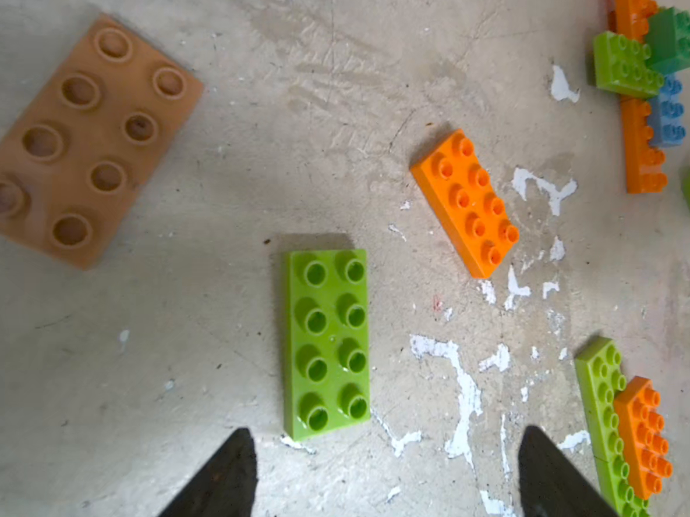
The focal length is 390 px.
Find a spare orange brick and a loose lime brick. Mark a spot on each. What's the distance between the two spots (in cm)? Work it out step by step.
Spare orange brick: pixel (467, 204), depth: about 18.2 cm
Loose lime brick: pixel (328, 341), depth: about 14.7 cm
Gap in the image plane: about 7.8 cm
Depth gap = 18.2 - 14.7 = 3.5 cm
Total distance = sqrt(gap in the image plane^2 + depth gap^2) = sqrt(7.8^2 + 3.5^2) = 8.5 cm
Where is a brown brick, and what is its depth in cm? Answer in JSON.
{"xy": [77, 140], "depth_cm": 10.9}
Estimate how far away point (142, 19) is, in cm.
12.7
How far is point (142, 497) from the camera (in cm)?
12.1
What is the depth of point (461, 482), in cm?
19.1
